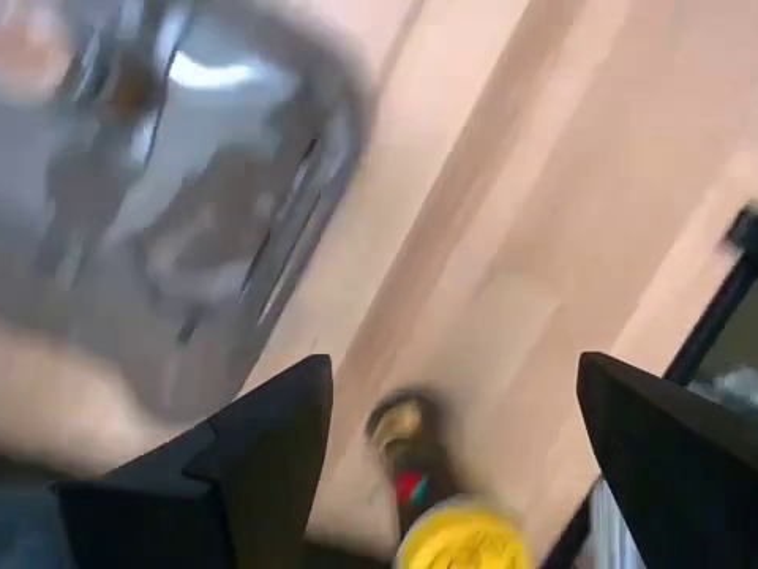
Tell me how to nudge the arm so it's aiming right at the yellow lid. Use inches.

0.5 inches to the right; 3.5 inches down

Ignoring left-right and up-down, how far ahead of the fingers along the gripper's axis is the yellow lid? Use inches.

1.7 inches

